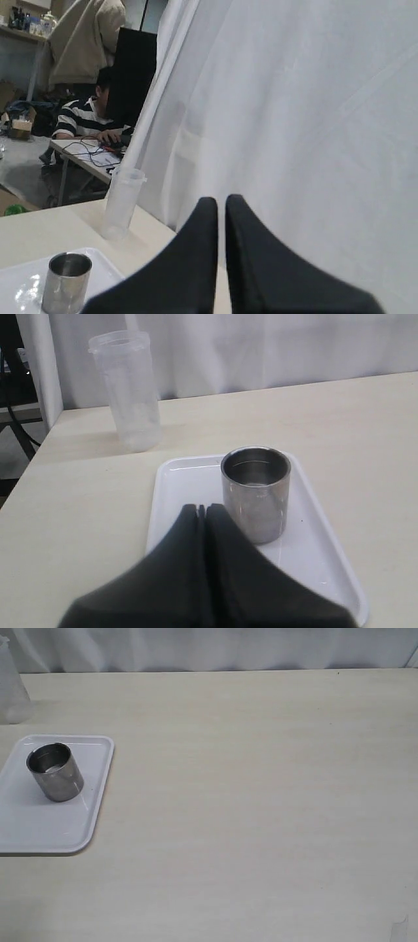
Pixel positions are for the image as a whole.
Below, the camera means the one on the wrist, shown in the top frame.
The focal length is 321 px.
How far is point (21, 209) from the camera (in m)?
1.223
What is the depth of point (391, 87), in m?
0.621
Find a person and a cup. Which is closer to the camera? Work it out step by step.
Person: pixel (85, 117), depth ~ 191.2 cm
Cup: pixel (65, 282), depth ~ 53.8 cm
Comparison: 53.8 < 191.2
Closer: cup
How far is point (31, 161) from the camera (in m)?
3.171
